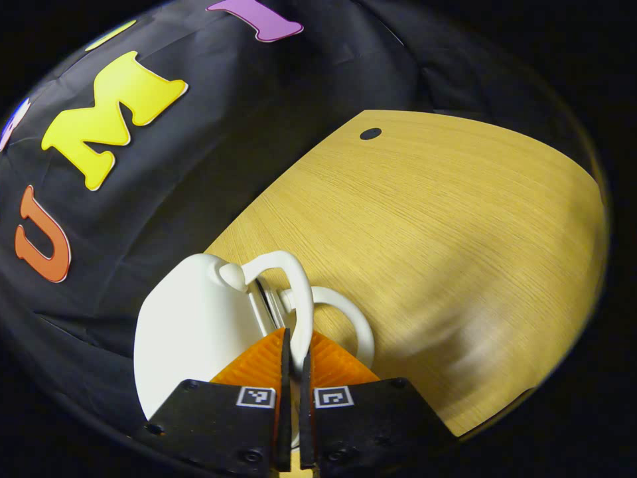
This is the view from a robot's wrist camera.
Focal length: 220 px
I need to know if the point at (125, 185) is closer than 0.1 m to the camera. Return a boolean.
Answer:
False
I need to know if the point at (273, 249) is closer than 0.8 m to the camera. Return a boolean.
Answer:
True
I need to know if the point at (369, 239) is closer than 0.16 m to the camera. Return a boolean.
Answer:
False
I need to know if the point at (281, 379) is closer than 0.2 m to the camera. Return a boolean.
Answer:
True
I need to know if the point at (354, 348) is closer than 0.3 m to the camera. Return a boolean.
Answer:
True
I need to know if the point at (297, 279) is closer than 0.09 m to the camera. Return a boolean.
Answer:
False
